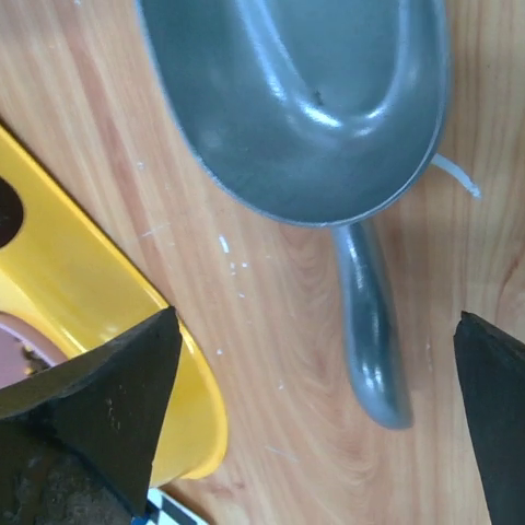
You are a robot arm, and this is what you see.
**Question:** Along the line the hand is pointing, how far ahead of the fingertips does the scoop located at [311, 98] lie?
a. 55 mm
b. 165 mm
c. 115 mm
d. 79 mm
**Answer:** a

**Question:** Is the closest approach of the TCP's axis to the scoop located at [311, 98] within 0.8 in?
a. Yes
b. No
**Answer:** b

